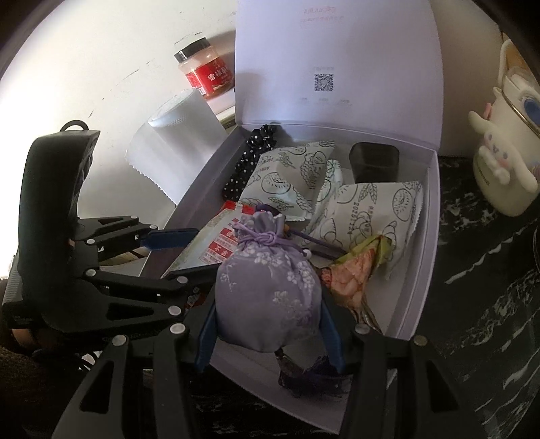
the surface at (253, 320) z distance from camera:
3.5 inches
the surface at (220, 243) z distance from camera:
6.9 inches
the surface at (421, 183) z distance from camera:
5.9 inches
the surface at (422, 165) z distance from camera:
5.7 inches
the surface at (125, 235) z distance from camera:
5.6 inches
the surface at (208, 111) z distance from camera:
7.6 inches
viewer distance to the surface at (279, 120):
7.9 inches
